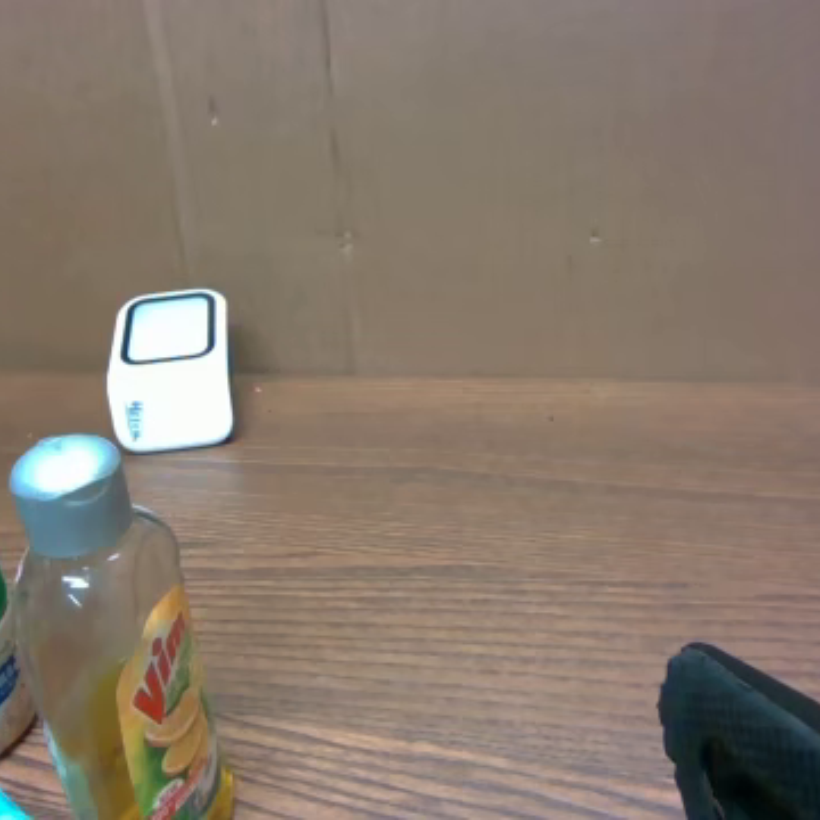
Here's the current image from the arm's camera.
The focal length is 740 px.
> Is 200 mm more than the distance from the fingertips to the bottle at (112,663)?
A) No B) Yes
B
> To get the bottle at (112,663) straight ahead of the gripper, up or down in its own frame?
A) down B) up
A
